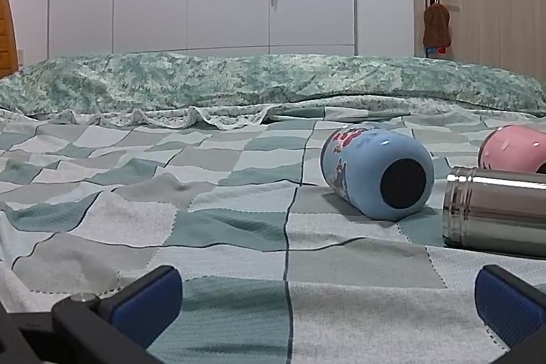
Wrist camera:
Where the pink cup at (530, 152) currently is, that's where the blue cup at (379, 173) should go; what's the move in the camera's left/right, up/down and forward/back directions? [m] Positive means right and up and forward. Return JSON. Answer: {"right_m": 0.142, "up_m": 0.019, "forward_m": 0.003}
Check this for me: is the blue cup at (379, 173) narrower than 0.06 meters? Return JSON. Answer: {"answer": false}
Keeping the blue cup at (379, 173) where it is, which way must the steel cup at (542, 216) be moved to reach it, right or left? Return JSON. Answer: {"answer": "left"}
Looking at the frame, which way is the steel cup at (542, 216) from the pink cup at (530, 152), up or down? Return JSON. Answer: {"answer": "down"}
